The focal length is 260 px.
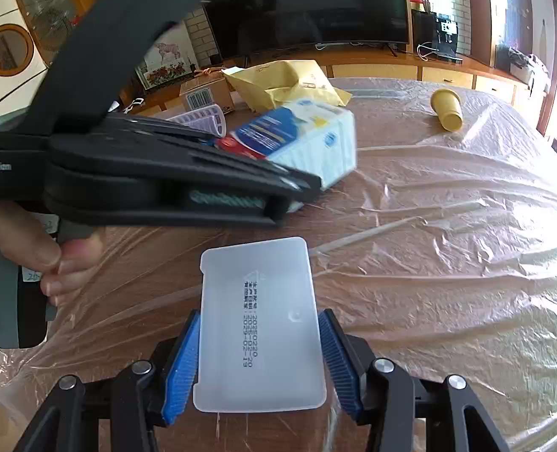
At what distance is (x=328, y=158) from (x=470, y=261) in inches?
4.18

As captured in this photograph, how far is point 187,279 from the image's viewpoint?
0.151m

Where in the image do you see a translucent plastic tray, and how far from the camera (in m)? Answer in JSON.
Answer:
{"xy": [261, 325], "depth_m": 0.099}

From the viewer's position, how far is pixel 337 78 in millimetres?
313

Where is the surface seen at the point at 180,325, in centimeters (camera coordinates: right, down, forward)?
(-5.5, 5.5, 13.1)

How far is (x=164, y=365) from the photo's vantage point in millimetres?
70

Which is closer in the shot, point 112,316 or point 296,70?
point 112,316

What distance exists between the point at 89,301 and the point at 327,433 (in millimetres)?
183

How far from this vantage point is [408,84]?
0.286 m

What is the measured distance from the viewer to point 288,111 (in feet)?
0.500

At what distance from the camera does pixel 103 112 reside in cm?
6.7

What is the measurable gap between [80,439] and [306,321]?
9.1 centimetres

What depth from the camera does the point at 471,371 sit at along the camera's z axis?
0.087 meters

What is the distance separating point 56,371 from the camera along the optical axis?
0.383ft

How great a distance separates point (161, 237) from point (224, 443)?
0.144 m

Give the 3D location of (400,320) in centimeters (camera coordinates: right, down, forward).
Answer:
(6.1, 4.5, 11.3)

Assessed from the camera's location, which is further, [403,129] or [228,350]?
[403,129]

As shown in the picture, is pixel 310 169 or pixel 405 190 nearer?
pixel 310 169
